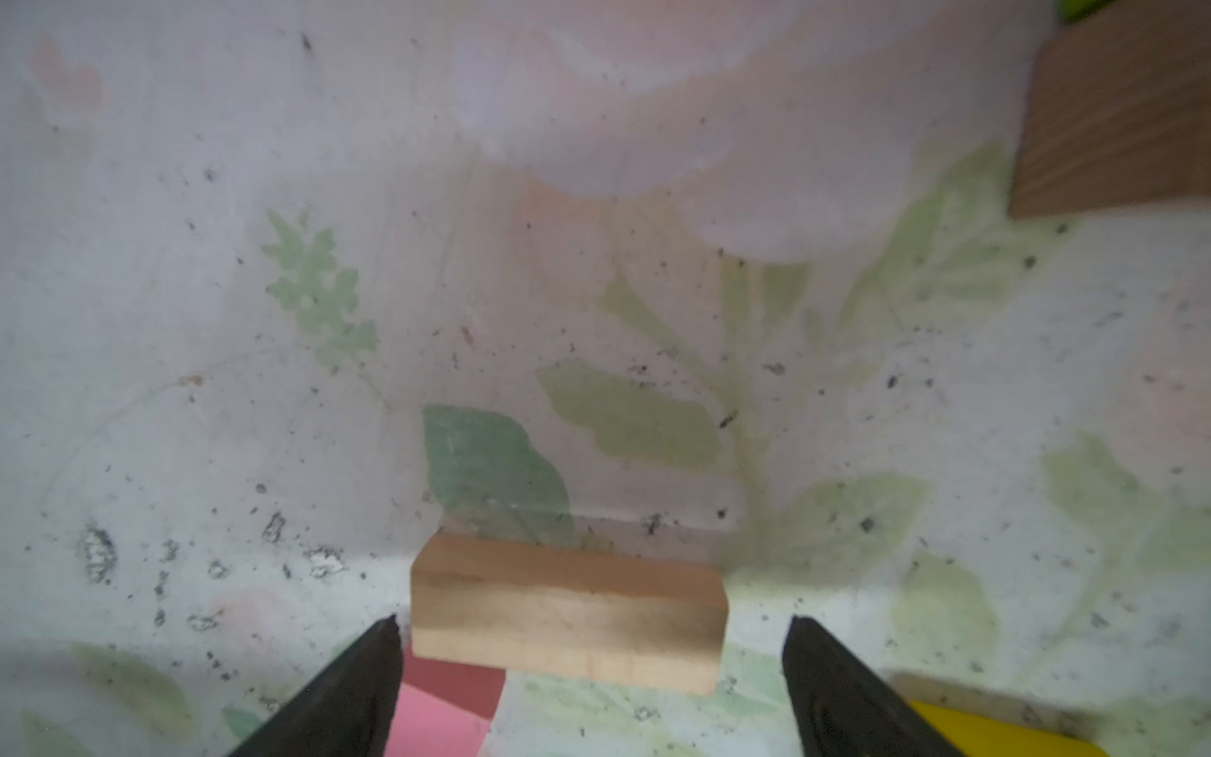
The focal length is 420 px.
Okay, and how long is the plain tan wood block at (x=615, y=619)? Tell me briefly.
0.074 m.
